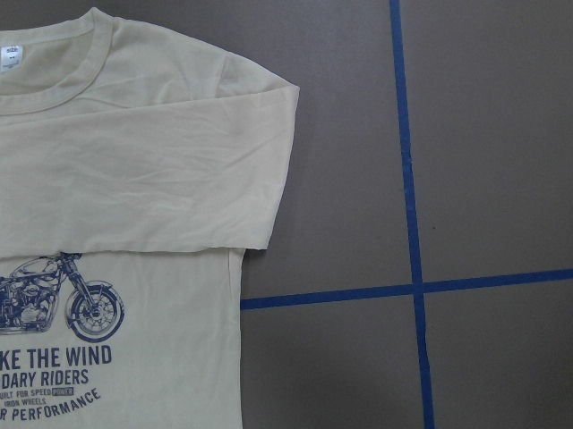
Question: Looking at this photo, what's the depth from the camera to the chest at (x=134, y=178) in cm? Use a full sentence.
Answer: The depth of the chest at (x=134, y=178) is 38.5 centimetres.

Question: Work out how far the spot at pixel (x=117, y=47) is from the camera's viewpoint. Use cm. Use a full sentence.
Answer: From the lens, the spot at pixel (x=117, y=47) is about 39.3 centimetres away.

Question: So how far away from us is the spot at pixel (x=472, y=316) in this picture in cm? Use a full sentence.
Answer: In camera coordinates, the spot at pixel (x=472, y=316) has a depth of 40.1 centimetres.

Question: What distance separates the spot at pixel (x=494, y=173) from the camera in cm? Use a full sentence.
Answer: The range from the camera to the spot at pixel (x=494, y=173) is 40.9 centimetres.

